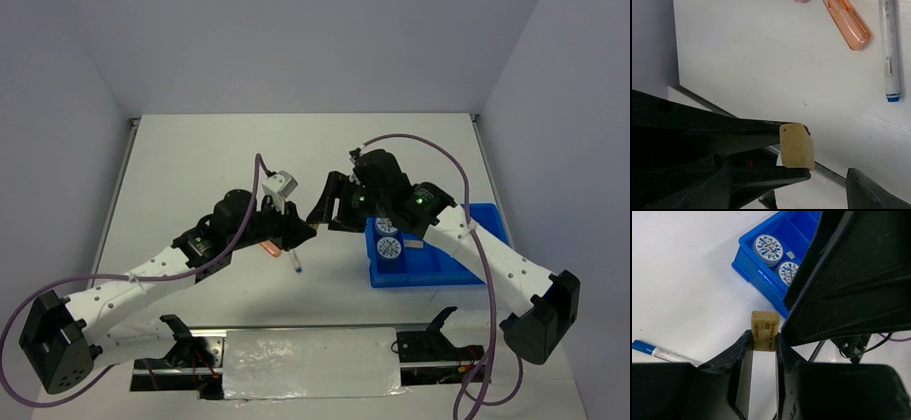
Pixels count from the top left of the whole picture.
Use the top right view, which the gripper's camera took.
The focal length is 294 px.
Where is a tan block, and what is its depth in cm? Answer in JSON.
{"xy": [797, 146], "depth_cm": 16.0}
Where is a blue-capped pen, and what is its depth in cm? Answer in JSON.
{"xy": [887, 30], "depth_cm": 31.0}
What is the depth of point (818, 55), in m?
0.394
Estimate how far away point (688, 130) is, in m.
0.156
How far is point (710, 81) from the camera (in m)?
0.598
